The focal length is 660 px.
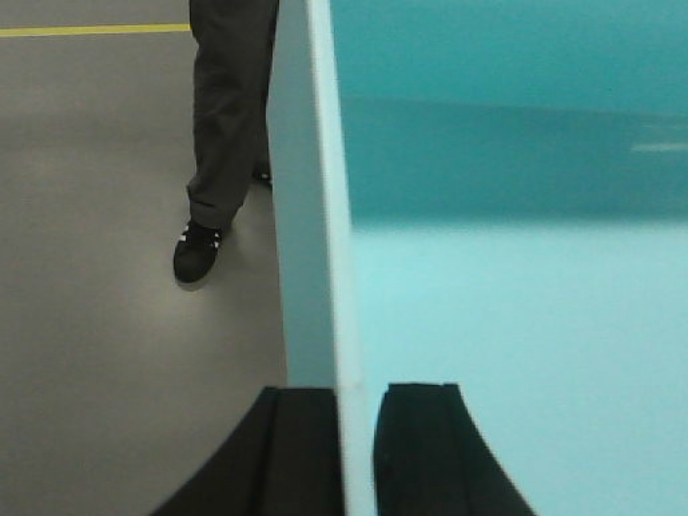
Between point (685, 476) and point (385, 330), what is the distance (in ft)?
0.360

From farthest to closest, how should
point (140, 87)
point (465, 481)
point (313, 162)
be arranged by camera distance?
point (140, 87)
point (313, 162)
point (465, 481)

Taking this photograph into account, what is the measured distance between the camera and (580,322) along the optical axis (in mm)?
221

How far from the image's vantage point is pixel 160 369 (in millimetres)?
1438

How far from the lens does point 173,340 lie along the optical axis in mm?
1486

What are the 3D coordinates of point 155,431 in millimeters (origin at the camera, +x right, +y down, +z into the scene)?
(-381, 350, 1356)

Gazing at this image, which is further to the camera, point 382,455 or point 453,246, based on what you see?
point 453,246

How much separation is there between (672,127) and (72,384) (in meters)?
1.343

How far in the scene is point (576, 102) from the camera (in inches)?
10.20

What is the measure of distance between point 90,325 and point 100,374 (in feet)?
0.424

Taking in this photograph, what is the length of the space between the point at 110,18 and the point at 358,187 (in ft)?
7.467

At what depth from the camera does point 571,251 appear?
0.752ft

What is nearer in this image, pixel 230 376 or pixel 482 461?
pixel 482 461

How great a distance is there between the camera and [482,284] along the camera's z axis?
0.731 feet

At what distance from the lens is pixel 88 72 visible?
199.2cm

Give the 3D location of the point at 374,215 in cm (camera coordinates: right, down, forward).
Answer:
(1.0, -1.3, 20.8)

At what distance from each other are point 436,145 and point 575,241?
2.33 inches

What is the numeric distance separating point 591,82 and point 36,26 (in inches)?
88.44

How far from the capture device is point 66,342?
143.2cm

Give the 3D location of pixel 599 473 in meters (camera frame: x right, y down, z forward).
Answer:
(0.079, 0.067, 0.208)

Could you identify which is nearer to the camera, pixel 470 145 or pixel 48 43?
pixel 470 145

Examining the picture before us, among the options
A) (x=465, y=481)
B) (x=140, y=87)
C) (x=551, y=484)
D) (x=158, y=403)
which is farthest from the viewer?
(x=140, y=87)

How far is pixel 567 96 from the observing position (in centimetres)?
25.6
